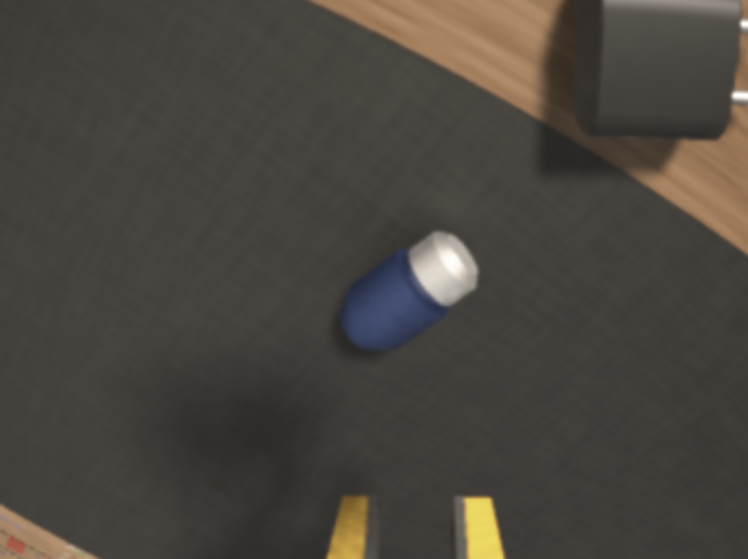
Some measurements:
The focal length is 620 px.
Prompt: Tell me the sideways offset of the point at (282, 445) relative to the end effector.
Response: left by 2.0 inches

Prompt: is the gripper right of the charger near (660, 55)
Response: no

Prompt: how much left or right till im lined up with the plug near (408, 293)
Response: left by 0.1 inches

